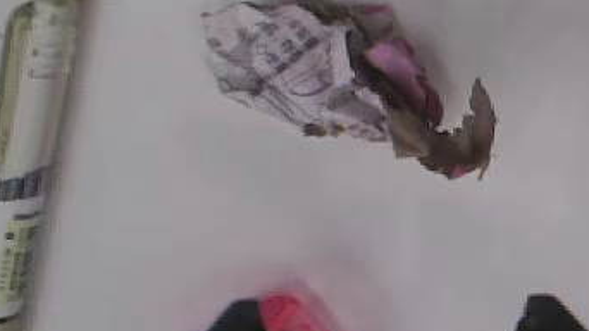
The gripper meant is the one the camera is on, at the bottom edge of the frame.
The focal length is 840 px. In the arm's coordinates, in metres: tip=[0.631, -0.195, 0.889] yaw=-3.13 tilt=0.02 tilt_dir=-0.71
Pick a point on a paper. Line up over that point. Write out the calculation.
Paper: at (329, 66)
Where the gripper would land: (387, 142)
Gap right in the image ≈ -0.014 m
Gap up in the image ≈ 0.009 m
Image right, in the arm's axes = (cos(yaw), sin(yaw)) = (cos(-3.13), sin(-3.13)) = (-1.000, -0.012)
Image up, in the arm's axes = (-sin(yaw), cos(yaw)) = (0.012, -1.000)
Move = gap right * image right + gap up * image up = -0.014 * (-1.000, -0.012) + 0.009 * (0.012, -1.000) = (0.014, -0.009) m
Target = tip + move = (0.631, -0.195) + (0.014, -0.009) = (0.645, -0.204) m
Length of the move = sqrt(0.014^2 + (-0.009)^2) = 0.017 m
Lined up before the move (within 0.02 m)? 0.017 < 0.02, so yes
